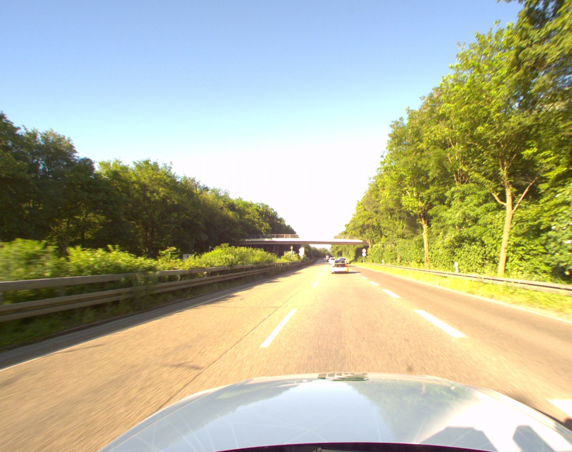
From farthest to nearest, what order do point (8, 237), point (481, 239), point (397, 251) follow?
point (397, 251)
point (8, 237)
point (481, 239)

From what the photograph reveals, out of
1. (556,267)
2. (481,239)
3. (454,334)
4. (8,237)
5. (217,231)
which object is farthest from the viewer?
(217,231)

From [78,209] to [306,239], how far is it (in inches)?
1881

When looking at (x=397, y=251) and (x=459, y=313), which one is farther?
(x=397, y=251)

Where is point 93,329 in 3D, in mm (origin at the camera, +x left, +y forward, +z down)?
(4351, 7761, 2414)

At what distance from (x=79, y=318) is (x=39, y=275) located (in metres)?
1.24

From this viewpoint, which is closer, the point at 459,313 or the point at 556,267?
the point at 459,313

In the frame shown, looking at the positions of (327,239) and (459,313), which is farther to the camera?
(327,239)

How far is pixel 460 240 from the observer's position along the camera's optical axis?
64.8 feet

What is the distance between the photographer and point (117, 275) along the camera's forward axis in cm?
972

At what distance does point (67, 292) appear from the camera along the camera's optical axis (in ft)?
27.5

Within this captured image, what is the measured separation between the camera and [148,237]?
58.3 meters

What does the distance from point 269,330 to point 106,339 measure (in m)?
3.17

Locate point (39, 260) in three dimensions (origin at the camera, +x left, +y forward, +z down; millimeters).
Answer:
(6543, 9583, 989)

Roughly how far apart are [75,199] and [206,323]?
32.5 m

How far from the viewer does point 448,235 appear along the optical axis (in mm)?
20841

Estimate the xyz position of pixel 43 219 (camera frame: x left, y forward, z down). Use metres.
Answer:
(22.26, 33.43, -0.36)

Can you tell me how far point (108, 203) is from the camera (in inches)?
1440

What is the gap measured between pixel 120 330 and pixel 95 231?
39.5 meters

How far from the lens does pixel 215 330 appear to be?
7.09 meters

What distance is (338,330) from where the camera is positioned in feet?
21.2

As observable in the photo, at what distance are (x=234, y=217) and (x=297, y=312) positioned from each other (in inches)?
2406

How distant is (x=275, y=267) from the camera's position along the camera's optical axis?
33.7 metres
